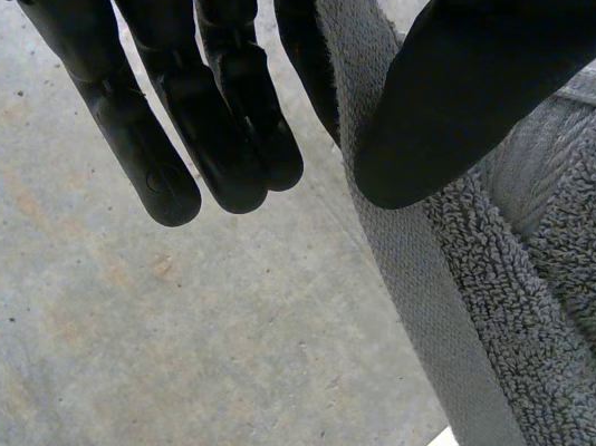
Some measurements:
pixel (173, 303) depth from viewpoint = 0.594 metres.
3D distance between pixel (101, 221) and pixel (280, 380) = 0.331 metres.
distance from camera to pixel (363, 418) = 0.594 metres.
